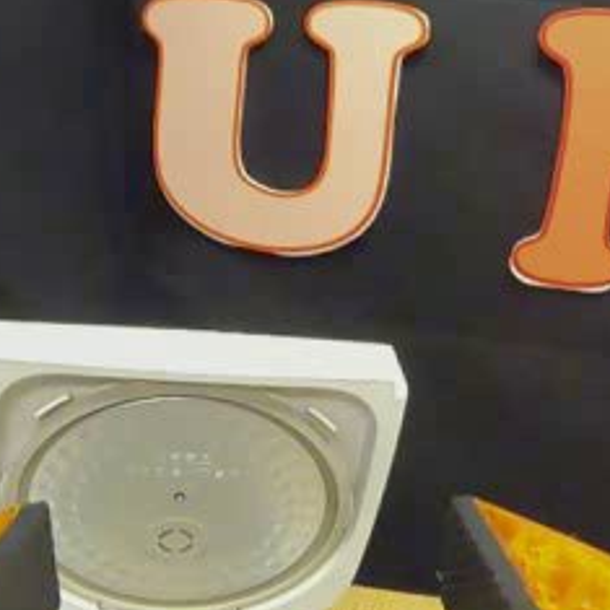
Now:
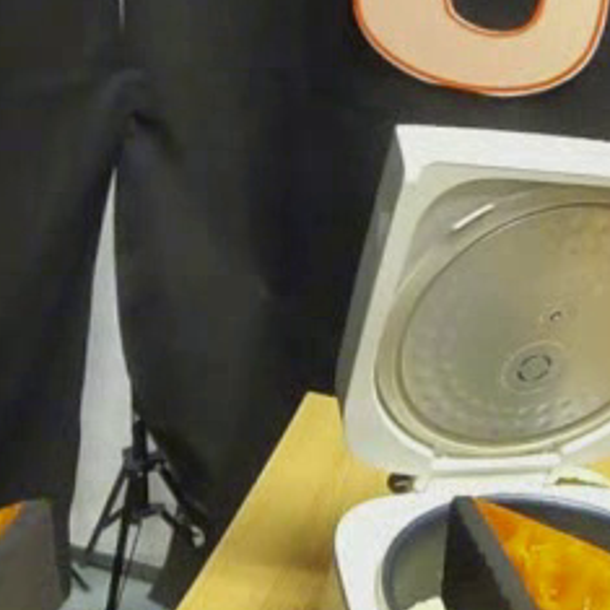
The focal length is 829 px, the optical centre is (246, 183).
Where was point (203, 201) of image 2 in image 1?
hidden
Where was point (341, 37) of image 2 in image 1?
[149, 200]
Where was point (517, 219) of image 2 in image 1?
[97, 411]
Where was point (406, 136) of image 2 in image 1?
out of view
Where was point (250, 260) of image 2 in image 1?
hidden
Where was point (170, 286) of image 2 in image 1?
hidden
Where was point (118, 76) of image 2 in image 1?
out of view
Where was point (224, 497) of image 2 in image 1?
out of view
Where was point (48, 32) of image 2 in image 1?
out of view
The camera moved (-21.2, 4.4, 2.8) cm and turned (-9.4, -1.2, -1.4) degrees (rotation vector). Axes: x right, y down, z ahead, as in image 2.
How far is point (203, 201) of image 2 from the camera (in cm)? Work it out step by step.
Same point in image 1: hidden, so can't triangulate
Depth by eye ≈ 107.4 cm
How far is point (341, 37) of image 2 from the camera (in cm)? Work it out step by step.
Same point in image 1: (149, 200)
Lens distortion: too large to triangulate
Depth by eye ≈ 96.0 cm
